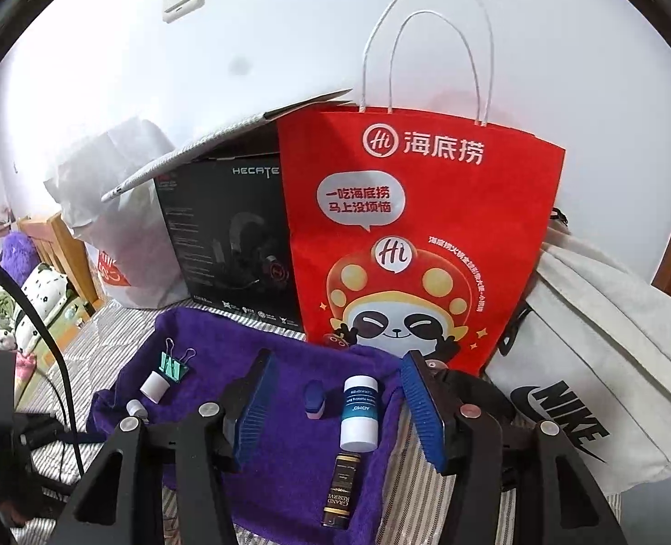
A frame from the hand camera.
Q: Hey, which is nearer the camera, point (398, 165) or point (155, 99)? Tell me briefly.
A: Point (398, 165) is the nearer one.
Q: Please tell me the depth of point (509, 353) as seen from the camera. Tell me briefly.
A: That's 9.8 inches.
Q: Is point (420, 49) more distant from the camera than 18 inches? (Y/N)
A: N
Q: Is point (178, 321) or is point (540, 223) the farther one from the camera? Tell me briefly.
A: It's point (178, 321).
